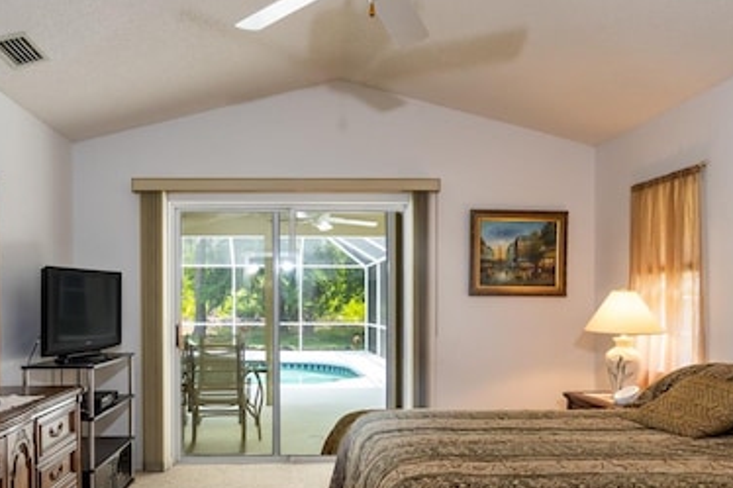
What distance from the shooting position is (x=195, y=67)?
3.53m

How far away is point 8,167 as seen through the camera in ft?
10.4

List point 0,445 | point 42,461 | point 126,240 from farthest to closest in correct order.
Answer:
point 126,240
point 42,461
point 0,445

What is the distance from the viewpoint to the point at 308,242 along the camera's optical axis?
15.2 feet

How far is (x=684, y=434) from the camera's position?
8.06 feet

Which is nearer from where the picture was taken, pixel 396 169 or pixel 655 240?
pixel 655 240

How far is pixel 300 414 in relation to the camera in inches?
182

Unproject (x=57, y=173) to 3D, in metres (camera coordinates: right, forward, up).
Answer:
(-2.18, 3.92, 0.50)

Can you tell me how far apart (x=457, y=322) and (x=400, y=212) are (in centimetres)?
99

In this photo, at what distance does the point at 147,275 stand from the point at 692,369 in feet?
11.4

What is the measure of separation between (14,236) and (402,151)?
276 cm

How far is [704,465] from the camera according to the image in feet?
6.49

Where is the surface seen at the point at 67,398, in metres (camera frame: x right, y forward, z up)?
(-1.53, 2.73, -0.79)

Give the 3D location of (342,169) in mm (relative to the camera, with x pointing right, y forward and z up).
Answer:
(-206, 4482, 552)

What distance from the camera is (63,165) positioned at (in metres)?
4.05

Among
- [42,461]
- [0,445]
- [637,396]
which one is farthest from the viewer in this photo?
[637,396]

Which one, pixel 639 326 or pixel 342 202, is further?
pixel 342 202

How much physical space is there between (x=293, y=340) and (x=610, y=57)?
2.84 metres

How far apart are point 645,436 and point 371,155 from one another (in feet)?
9.13

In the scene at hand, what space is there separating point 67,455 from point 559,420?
95.9 inches

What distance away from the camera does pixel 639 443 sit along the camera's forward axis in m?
2.27

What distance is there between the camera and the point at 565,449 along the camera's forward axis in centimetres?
213

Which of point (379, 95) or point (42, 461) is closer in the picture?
point (42, 461)
